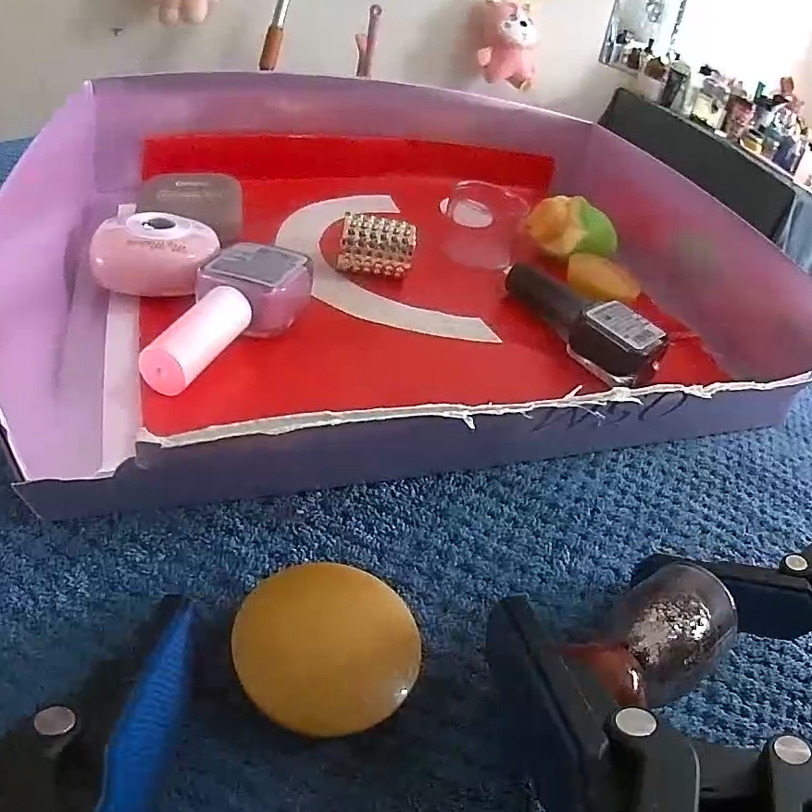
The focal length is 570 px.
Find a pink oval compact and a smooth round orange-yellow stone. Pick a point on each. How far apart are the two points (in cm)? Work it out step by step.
Pink oval compact: at (153, 250), depth: about 18.7 cm
Smooth round orange-yellow stone: at (326, 648), depth: about 10.3 cm
Gap across the image: about 12.8 cm
Depth gap = 18.7 - 10.3 = 8.4 cm
Distance = sqrt(gap across the image^2 + depth gap^2) = sqrt(12.8^2 + 8.4^2) = 15.3 cm
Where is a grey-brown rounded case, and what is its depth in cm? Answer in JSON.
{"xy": [188, 200], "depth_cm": 22.7}
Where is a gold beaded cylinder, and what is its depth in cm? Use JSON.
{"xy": [379, 240], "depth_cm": 22.0}
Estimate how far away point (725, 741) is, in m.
0.115
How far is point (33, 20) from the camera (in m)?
0.821
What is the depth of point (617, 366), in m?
0.202
